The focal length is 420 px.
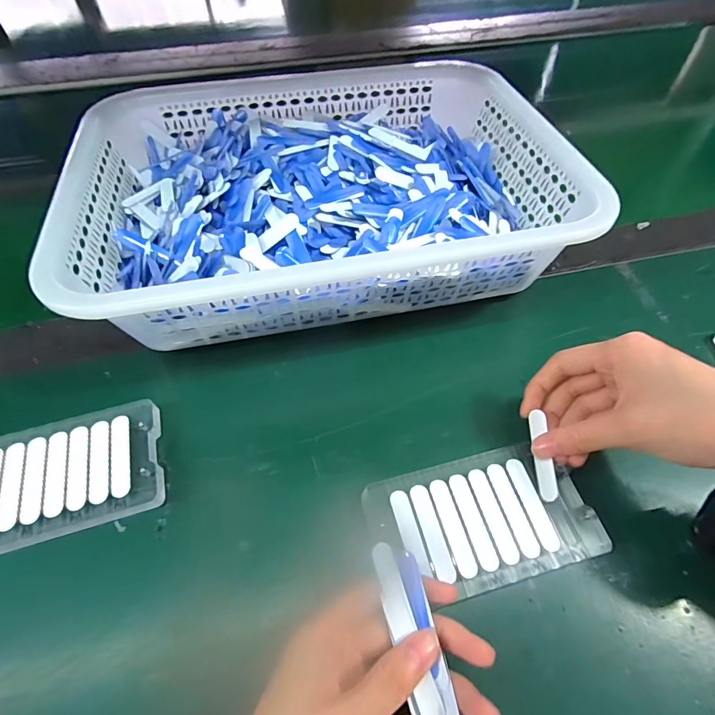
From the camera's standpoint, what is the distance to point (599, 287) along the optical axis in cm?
34.2

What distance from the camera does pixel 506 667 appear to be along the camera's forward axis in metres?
0.205

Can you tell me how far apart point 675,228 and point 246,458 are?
413mm

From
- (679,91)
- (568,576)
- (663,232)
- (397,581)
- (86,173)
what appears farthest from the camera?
(679,91)

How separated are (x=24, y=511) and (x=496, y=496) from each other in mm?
266

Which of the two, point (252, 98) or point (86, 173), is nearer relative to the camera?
point (86, 173)

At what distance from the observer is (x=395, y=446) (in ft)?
0.868

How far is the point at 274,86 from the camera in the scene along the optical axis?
1.259 feet

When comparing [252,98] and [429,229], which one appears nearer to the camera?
[429,229]

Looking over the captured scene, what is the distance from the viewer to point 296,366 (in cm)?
30.5

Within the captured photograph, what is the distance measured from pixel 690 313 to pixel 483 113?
0.250 m

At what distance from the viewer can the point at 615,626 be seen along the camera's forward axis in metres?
0.213

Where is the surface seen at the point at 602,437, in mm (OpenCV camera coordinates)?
(126, 41, 213)

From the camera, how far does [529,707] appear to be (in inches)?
7.75

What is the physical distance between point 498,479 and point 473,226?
0.180m

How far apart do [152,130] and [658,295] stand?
18.19 inches

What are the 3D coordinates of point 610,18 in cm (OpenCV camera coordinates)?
(38.9, -52.1, 63.9)

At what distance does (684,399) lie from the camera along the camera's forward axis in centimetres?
18.8

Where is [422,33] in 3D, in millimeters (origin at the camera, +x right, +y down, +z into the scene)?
(96, -479, 615)

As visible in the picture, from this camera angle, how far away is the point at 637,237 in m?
0.373

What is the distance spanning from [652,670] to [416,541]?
0.415 feet

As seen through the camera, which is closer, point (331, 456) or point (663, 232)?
point (331, 456)

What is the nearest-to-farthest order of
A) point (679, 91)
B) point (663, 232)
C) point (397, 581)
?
point (397, 581), point (663, 232), point (679, 91)
